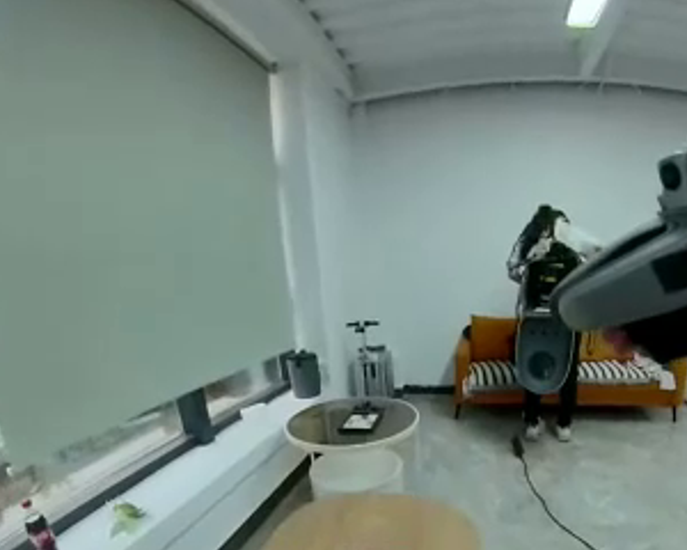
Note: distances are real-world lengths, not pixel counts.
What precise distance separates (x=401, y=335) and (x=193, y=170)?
220.3cm

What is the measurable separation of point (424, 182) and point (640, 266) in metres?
3.124

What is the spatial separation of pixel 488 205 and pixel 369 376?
5.880 ft

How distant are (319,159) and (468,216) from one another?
53.09 inches

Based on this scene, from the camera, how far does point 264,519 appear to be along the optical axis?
133.5 centimetres

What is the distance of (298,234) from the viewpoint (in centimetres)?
232.0

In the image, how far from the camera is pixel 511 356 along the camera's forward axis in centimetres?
252.7

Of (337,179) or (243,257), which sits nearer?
(243,257)

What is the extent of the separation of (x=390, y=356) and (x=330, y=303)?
69.7cm

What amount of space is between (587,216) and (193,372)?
3158 millimetres

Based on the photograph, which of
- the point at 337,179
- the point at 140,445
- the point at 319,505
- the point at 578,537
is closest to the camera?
the point at 319,505

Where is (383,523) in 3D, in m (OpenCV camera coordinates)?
(0.092, 0.584, 0.671)

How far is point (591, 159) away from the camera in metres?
2.684

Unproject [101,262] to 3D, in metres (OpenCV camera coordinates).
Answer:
(-0.823, -0.089, 1.108)

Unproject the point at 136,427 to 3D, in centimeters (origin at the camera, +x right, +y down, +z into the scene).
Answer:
(-89.8, 58.5, 125.4)

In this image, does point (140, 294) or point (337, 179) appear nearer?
point (140, 294)

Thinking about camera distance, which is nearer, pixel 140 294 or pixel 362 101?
pixel 140 294

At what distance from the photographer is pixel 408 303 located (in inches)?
122.58

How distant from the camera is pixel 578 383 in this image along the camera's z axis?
2018mm

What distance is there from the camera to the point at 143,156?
1.340 m

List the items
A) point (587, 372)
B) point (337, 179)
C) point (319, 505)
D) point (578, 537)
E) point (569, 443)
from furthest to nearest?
point (337, 179), point (587, 372), point (569, 443), point (578, 537), point (319, 505)

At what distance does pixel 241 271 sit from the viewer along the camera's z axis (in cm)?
185.0

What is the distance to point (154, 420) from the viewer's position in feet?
4.444
